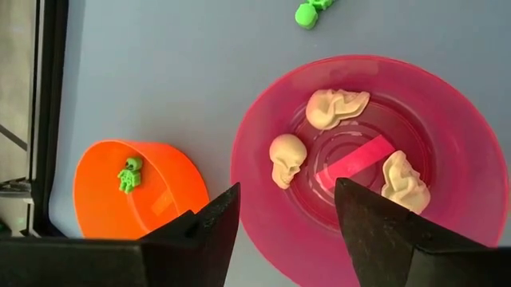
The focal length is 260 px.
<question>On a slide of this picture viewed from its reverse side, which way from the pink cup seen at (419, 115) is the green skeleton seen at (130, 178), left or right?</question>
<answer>Right</answer>
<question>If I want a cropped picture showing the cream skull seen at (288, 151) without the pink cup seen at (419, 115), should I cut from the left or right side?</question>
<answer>Right</answer>
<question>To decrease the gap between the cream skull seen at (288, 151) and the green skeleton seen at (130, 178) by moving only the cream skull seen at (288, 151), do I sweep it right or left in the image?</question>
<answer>Left</answer>
